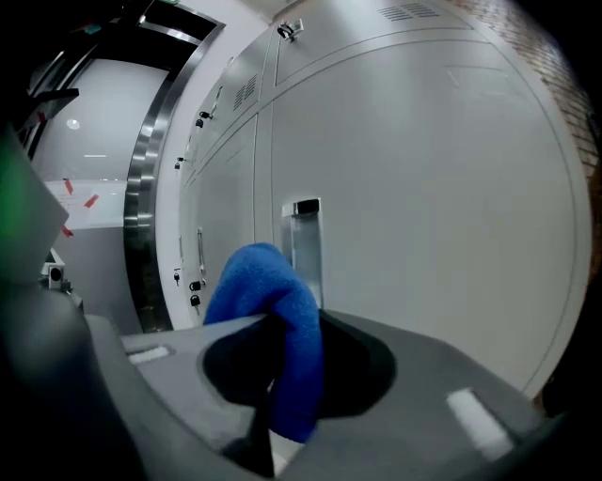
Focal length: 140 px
distance camera the handle located at (306, 245)
Report lengths in centimetres. Tell me briefly.
Answer: Its depth is about 12.4 cm.
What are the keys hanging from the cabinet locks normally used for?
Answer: They are normally used for locking and unlocking the cabinet doors.
Could you check which is nearer to the camera, the point at (430, 245) or the point at (306, 278)? Tell me briefly.
Answer: The point at (430, 245) is in front.
Depth reading at the point at (310, 246), in centimetres? Tell me briefly.
Answer: I'd estimate 12.1 cm.
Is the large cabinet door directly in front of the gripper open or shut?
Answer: It is shut.
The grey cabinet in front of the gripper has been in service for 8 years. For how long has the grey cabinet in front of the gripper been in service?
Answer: The grey cabinet has been in service for 8 years.
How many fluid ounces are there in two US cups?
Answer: There are 16 US fluid ounces in two US cups.
Camera-to-cloth located at (302, 337) range, in centimetres? Tell me briefly.
Answer: I'd say 8.1 cm.
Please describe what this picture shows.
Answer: A gripper holds a piece of blue fabric in front of a row of light grey cabinets with handles and keys, with a dark-framed panel to the left.
